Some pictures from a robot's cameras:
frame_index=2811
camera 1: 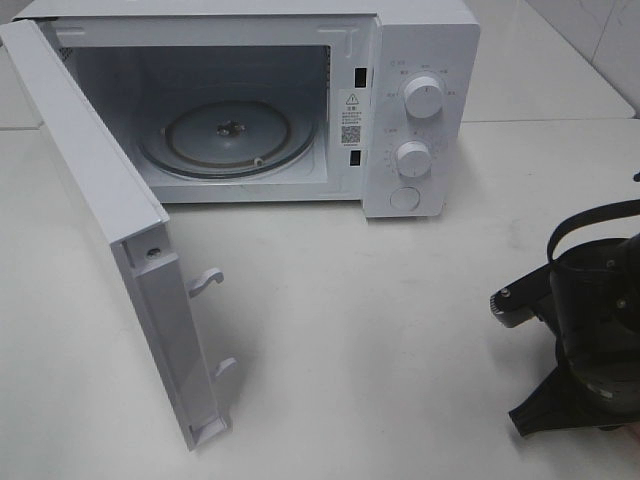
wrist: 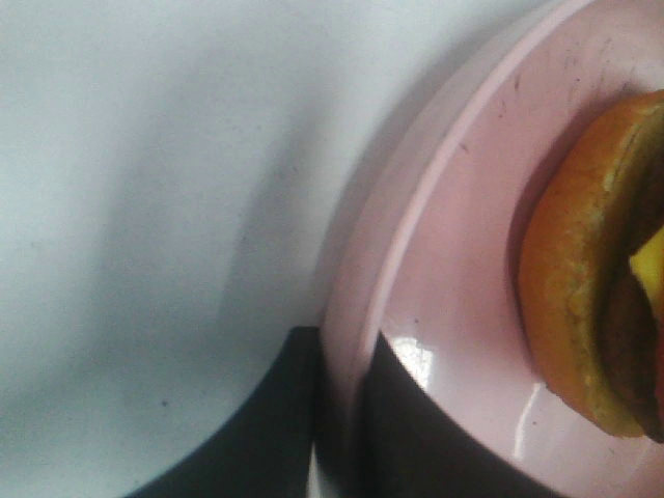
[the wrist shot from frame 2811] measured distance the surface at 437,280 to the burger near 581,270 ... 3.6 centimetres
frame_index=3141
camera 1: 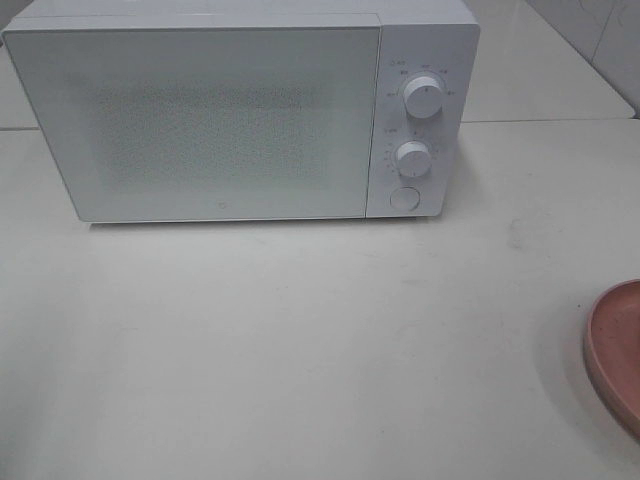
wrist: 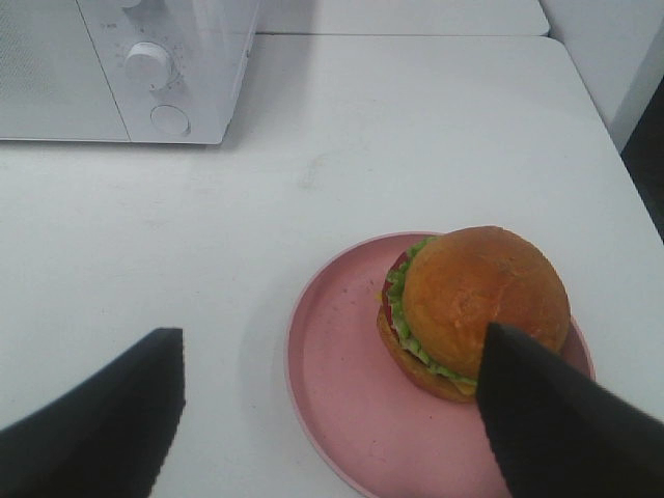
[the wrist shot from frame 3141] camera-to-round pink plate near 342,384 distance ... 37.0 centimetres
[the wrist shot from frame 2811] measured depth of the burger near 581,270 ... 13.2 centimetres
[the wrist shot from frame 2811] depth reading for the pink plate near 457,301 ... 13.7 centimetres
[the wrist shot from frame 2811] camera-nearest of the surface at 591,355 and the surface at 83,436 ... the surface at 83,436
